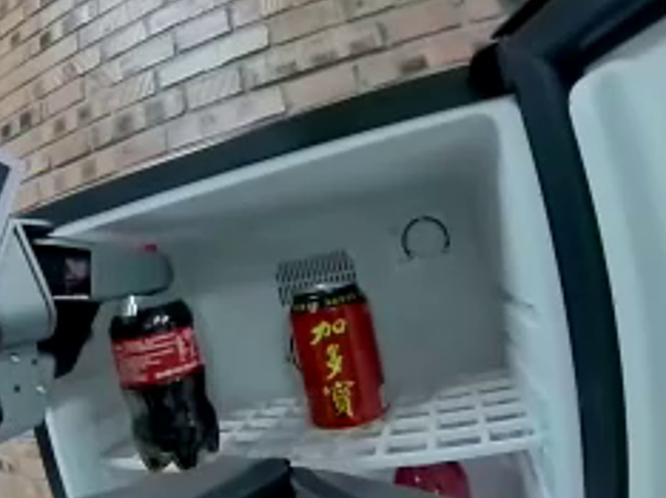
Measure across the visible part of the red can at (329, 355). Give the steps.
True span ≈ 6.3 cm
Edges: (295, 362), (376, 348)
Span in pixels = √((376 − 295)² + (362 − 348)²) = 82 px
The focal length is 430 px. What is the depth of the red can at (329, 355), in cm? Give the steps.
Depth = focal length × true span ÷ span in pixels = 430 × 6.3 ÷ 82 = 33.0 cm
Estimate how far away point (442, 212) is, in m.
0.410
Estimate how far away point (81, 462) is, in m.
0.322
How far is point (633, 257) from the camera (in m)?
0.123
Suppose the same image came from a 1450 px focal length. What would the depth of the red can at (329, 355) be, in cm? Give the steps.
Depth = focal length × true span ÷ span in pixels = 1450 × 6.3 ÷ 82 = 111.4 cm
